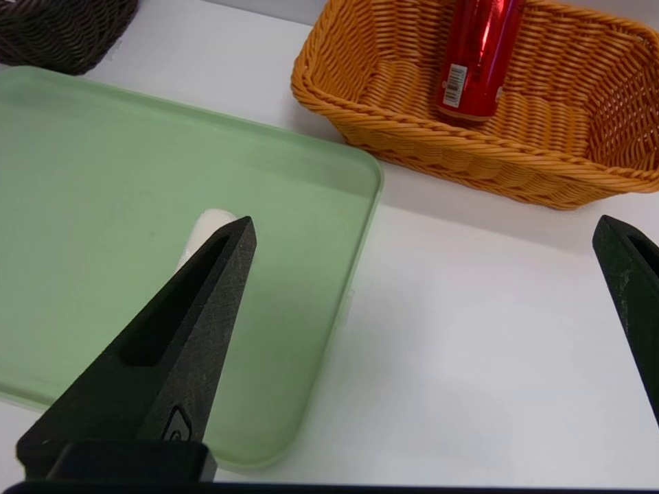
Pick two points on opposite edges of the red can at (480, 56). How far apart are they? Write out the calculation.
True size ≈ 5.4 cm
Opposite edges: (446, 49), (508, 63)
Size in the image = √((508 − 446)² + (63 − 49)²) = 64 px
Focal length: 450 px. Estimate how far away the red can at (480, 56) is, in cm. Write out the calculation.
Distance = focal length × true size ÷ size in the image = 450 × 5.4 ÷ 64 = 38.0 cm
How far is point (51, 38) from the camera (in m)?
0.383
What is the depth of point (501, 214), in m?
0.396
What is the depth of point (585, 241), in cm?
38.9
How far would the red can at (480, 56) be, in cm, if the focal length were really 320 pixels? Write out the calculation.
Distance = focal length × true size ÷ size in the image = 320 × 5.4 ÷ 64 = 27.0 cm
